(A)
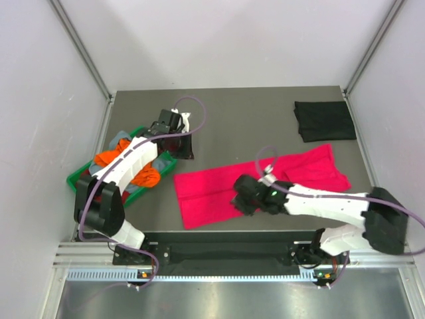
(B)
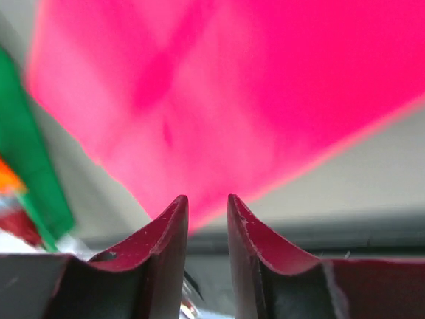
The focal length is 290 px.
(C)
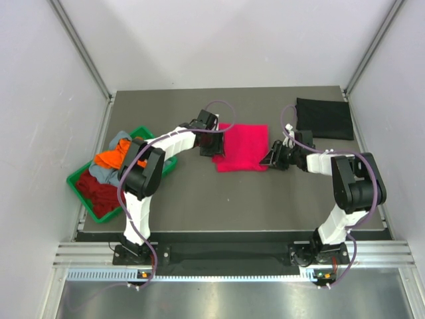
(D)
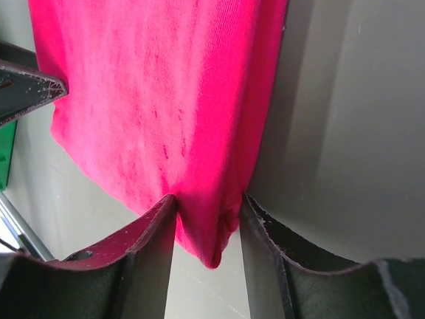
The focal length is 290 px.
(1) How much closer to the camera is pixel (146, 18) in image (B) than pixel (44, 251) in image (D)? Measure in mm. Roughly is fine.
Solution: 317 mm
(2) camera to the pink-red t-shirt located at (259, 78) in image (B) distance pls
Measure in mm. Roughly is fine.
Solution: roughly 172 mm
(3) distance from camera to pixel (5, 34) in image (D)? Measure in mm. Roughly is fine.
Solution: roughly 368 mm
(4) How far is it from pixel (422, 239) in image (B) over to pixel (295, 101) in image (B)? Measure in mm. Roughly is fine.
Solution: roughly 119 mm
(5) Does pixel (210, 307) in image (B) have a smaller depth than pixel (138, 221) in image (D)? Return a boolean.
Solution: false
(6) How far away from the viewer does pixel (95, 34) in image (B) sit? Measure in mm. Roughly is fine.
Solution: roughly 223 mm
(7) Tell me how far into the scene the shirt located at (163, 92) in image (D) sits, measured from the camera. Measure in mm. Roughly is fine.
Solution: roughly 142 mm
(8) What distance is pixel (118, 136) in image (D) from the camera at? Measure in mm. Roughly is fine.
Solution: roughly 178 mm
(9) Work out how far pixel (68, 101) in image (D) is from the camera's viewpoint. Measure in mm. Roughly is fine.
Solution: roughly 223 mm
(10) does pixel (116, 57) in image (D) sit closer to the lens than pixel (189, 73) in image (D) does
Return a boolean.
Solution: false
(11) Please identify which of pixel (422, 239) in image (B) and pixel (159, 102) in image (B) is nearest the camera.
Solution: pixel (422, 239) in image (B)
